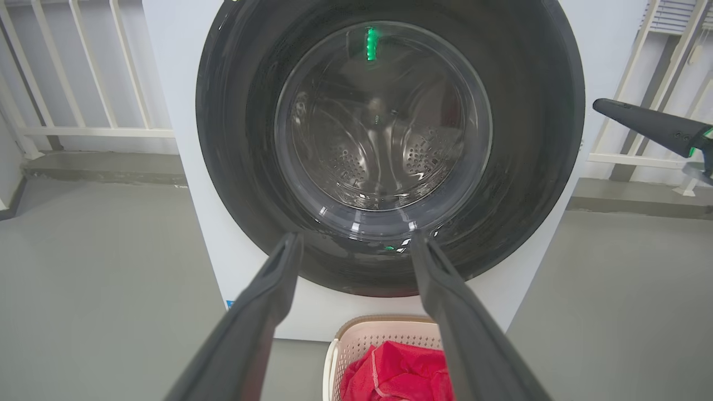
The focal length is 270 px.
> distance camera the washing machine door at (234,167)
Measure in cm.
Estimated at 37.6cm.
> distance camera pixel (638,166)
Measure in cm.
Estimated at 129.8cm.
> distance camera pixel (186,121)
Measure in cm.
Estimated at 37.6cm.
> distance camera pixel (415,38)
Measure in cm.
Estimated at 31.7cm.
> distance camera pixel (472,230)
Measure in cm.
Estimated at 39.3cm.
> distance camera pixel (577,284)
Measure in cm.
Estimated at 78.2cm.
